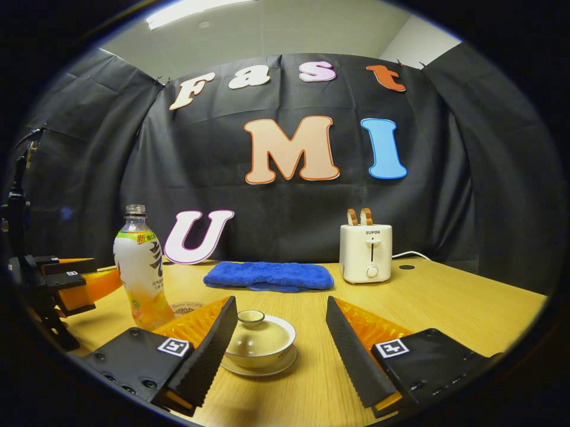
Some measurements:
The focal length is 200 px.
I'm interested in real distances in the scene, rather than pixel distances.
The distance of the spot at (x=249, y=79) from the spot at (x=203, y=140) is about 529 millimeters.
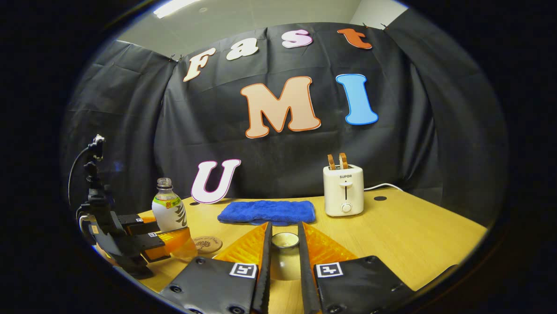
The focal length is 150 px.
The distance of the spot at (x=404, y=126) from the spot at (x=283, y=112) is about 633 millimeters.
